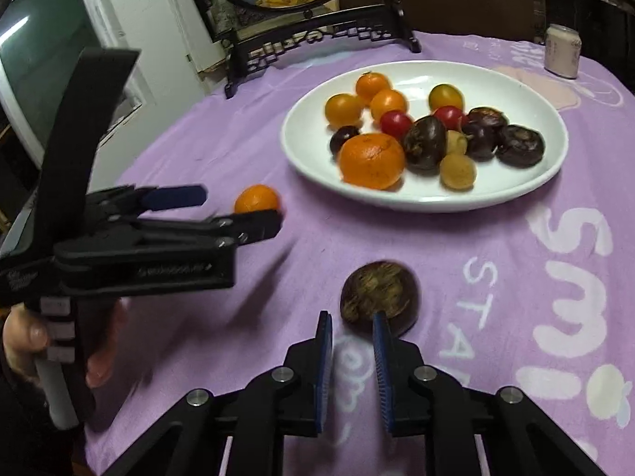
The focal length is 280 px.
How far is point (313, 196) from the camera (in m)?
0.221
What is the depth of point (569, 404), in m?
0.096
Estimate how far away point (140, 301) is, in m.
0.190
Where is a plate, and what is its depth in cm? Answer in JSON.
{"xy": [305, 133], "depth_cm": 24.9}
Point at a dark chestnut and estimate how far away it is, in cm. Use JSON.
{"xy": [523, 145], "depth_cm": 17.8}
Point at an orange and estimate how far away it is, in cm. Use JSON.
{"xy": [370, 160], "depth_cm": 17.6}
